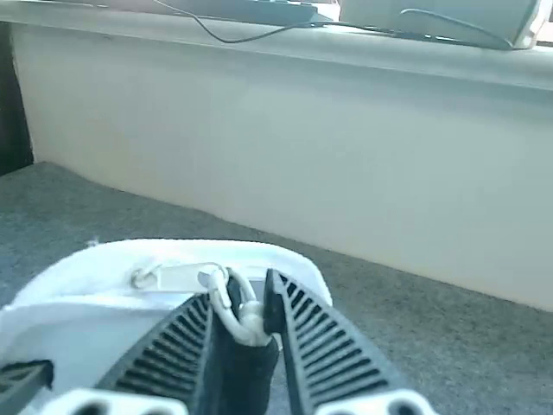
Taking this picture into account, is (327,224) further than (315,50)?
Yes

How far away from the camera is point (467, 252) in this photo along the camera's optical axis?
18.19 inches

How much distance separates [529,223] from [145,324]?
16.98 inches

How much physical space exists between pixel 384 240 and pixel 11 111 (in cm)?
64.5

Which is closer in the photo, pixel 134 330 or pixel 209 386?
pixel 209 386

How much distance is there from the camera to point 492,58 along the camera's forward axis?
36.4 centimetres

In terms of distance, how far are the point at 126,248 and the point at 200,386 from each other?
3.02 inches

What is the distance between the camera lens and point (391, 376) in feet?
0.274

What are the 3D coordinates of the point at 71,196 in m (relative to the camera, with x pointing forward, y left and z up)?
(0.629, 0.347, 0.018)

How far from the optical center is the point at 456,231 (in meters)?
0.456

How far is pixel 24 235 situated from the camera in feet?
1.676

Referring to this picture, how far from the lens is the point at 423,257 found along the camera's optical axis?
0.482 m

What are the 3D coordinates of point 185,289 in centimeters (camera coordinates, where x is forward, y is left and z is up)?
(13.8, 3.6, -2.9)

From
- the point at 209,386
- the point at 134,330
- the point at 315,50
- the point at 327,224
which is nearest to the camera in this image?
the point at 209,386

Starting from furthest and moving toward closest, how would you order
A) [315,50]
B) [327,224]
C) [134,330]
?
[327,224] → [315,50] → [134,330]

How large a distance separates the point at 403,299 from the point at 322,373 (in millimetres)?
393

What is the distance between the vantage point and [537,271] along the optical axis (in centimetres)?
44.7

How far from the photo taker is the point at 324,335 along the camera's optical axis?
9.8cm

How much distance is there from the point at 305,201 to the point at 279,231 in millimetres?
63

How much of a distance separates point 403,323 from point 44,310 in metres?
0.362

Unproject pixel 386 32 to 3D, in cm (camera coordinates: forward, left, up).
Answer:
(38.6, -9.8, 17.3)

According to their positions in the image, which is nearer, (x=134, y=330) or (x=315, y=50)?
(x=134, y=330)

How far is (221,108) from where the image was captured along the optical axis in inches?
19.73
